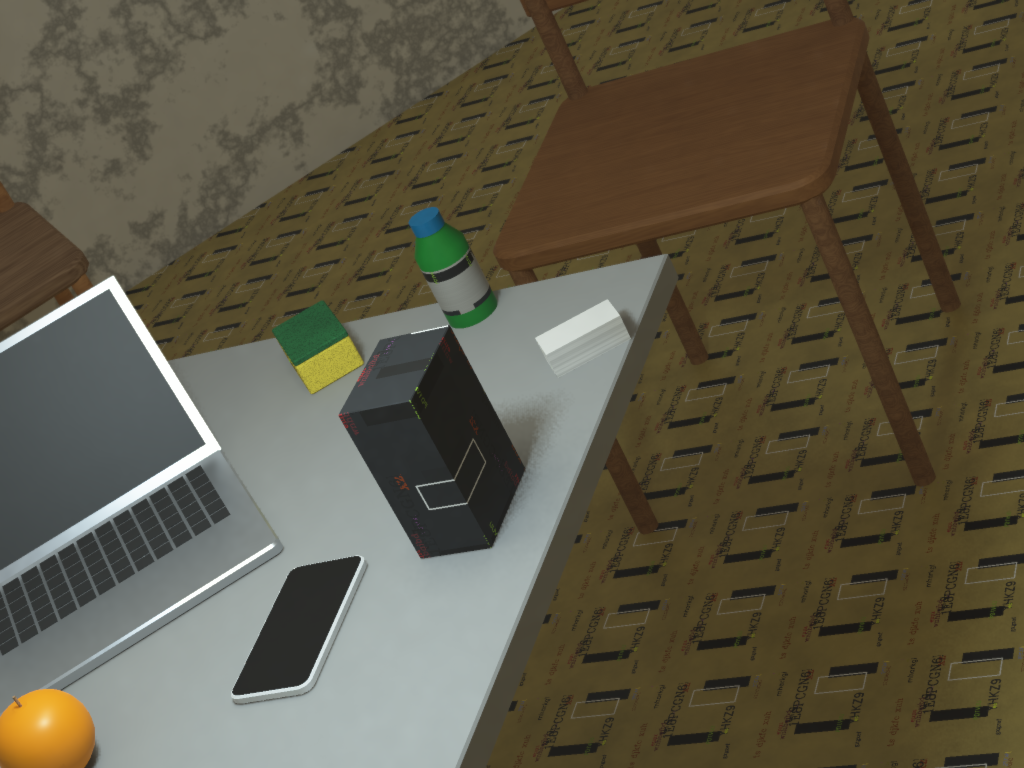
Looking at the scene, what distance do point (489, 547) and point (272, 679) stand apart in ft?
0.63

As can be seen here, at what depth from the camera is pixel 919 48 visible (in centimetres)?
354.8

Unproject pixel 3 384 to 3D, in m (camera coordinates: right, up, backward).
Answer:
(-0.464, 0.000, -1.877)

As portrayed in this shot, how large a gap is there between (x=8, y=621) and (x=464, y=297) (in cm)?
49.6

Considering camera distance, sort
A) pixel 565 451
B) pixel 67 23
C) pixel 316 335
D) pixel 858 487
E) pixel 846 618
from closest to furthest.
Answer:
pixel 565 451, pixel 316 335, pixel 846 618, pixel 858 487, pixel 67 23

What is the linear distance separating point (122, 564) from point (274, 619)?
224 mm

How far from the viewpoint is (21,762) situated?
1531mm

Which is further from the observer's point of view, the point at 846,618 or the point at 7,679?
the point at 846,618

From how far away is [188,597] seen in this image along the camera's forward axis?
169.3 cm

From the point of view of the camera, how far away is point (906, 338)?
2842 millimetres

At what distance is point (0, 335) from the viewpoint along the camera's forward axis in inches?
160.23

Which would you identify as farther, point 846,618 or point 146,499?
point 846,618

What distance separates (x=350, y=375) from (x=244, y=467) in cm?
13.7

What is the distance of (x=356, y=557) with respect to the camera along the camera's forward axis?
1.64m

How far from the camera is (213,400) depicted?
2.00 m

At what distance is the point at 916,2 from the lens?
145.78 inches

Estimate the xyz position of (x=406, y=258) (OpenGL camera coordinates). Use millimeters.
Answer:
(-191, 228, -3731)
